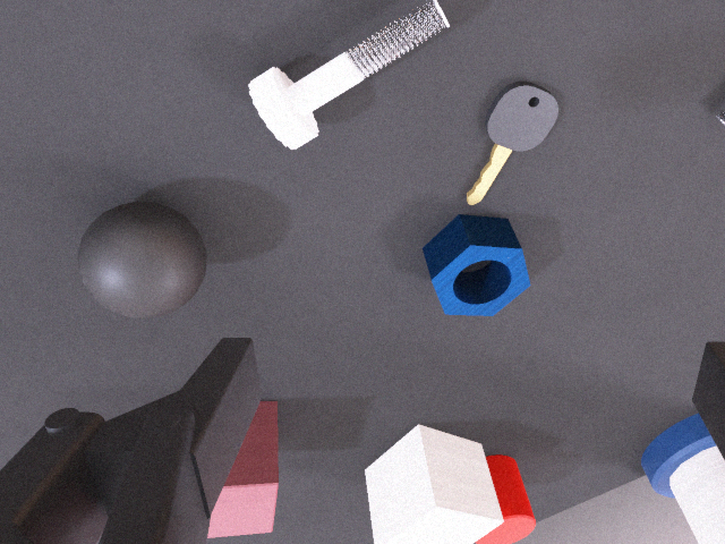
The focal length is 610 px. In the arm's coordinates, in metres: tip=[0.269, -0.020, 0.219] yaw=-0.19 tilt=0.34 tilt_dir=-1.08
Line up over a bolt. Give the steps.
Bolt: at (334, 77)
Going straight down, the gripper lands at: (387, 85)
Gap right in the image ≈ -0.018 m
Gap up in the image ≈ 0.012 m
Image right, in the arm's axes = (cos(yaw), sin(yaw)) = (cos(-0.19), sin(-0.19)) = (0.982, -0.189)
Image up, in the arm's axes = (-sin(yaw), cos(yaw)) = (0.189, 0.982)
Move = gap right × image right + gap up × image up = -0.018 × (0.982, -0.189) + 0.012 × (0.189, 0.982) = (-0.015, 0.015) m
Goal = tip + move = (0.269, -0.020) + (-0.015, 0.015) = (0.254, -0.005) m
Length of the move = √((-0.015)² + 0.015²) = 0.021 m
Already lined up (within 0.02 m)? 0.021 ≥ 0.02, so no
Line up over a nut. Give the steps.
Nut: at (482, 282)
Going straight down, the gripper lands at: (387, 85)
Gap right in the image ≈ 0.035 m
Gap up in the image ≈ -0.092 m
Image right, in the arm's axes = (cos(yaw), sin(yaw)) = (cos(-0.19), sin(-0.19)) = (0.982, -0.189)
Image up, in the arm's axes = (-sin(yaw), cos(yaw)) = (0.189, 0.982)
Move = gap right × image right + gap up × image up = 0.035 × (0.982, -0.189) + (-0.092) × (0.189, 0.982) = (0.017, -0.097) m
Goal = tip + move = (0.269, -0.020) + (0.017, -0.097) = (0.286, -0.117) m
Length of the move = √(0.017² + (-0.097)²) = 0.098 m
Already lined up (within 0.02 m)? 0.098 ≥ 0.02, so no
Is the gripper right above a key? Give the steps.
Key: at (514, 128)
Going straight down, the gripper lands at: (387, 85)
Gap right in the image ≈ 0.046 m
Gap up in the image ≈ -0.020 m
Image right, in the arm's axes = (cos(yaw), sin(yaw)) = (cos(-0.19), sin(-0.19)) = (0.982, -0.189)
Image up, in the arm's axes = (-sin(yaw), cos(yaw)) = (0.189, 0.982)
Move = gap right × image right + gap up × image up = 0.046 × (0.982, -0.189) + (-0.020) × (0.189, 0.982) = (0.041, -0.028) m
Goal = tip + move = (0.269, -0.020) + (0.041, -0.028) = (0.310, -0.048) m
Length of the move = √(0.041² + (-0.028)²) = 0.050 m
Lined up (within 0.02 m)? 0.050 ≥ 0.02, so no
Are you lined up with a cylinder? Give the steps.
Cylinder: at (509, 502)
Going straight down, the gripper lands at: (387, 85)
Gap right in the image ≈ 0.053 m
Gap up in the image ≈ -0.257 m
Image right, in the arm's axes = (cos(yaw), sin(yaw)) = (cos(-0.19), sin(-0.19)) = (0.982, -0.189)
Image up, in the arm's axes = (-sin(yaw), cos(yaw)) = (0.189, 0.982)
Move = gap right × image right + gap up × image up = 0.053 × (0.982, -0.189) + (-0.257) × (0.189, 0.982) = (0.003, -0.262) m
Goal = tip + move = (0.269, -0.020) + (0.003, -0.262) = (0.272, -0.282) m
Length of the move = √(0.003² + (-0.262)²) = 0.262 m
Lined up (within 0.02 m)? 0.262 ≥ 0.02, so no
